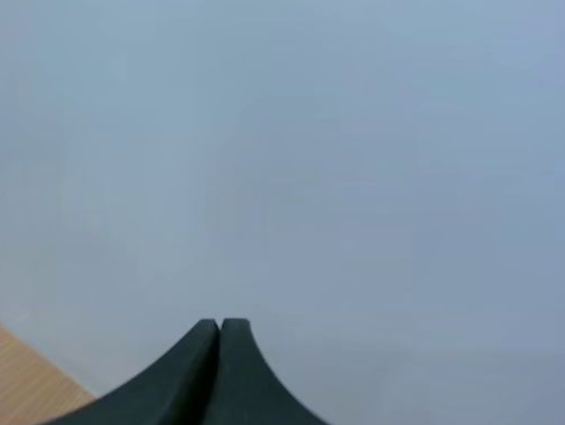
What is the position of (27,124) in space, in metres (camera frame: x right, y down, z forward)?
(-0.219, -0.076, 0.363)

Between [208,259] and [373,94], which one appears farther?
[208,259]

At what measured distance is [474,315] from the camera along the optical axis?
0.20m

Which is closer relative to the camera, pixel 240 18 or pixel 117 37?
pixel 240 18

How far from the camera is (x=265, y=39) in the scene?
0.702 feet

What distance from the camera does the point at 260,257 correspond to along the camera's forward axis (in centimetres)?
27.5

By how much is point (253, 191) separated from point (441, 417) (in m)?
0.17

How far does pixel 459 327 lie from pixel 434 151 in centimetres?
8.8

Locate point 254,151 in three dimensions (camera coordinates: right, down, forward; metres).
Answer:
(-0.016, -0.035, 0.245)

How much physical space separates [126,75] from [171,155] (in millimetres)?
61

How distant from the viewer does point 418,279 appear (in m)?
0.21

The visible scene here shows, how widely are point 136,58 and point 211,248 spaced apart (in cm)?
13.4

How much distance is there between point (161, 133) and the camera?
0.29m

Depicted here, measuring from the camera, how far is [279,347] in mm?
297

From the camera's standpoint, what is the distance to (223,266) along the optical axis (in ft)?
0.98

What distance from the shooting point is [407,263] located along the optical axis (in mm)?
213

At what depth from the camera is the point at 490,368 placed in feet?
0.68

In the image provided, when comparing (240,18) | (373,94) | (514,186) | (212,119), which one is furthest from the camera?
(212,119)

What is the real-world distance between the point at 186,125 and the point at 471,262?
0.595ft

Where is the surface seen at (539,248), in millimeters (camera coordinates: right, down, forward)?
(103, 14, 174)

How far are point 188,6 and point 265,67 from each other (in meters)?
0.06

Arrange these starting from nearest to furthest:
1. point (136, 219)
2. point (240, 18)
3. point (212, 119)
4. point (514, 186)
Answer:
point (514, 186)
point (240, 18)
point (212, 119)
point (136, 219)

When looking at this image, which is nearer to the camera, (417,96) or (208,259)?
(417,96)
